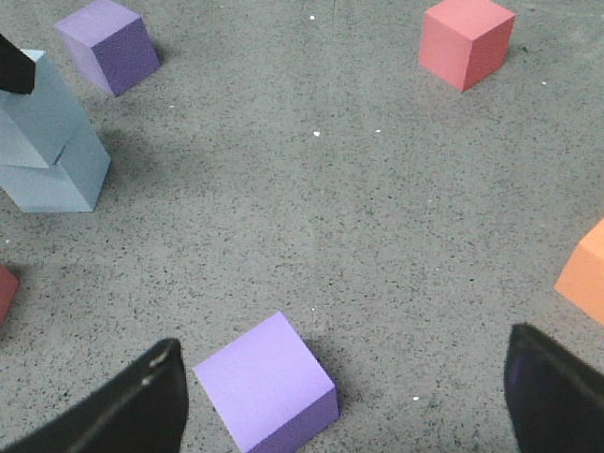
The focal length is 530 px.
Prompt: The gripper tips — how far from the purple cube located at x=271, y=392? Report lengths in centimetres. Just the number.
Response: 19.6

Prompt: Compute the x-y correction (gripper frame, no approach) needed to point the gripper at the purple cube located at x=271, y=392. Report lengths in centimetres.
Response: left: 4.3; down: 12.1

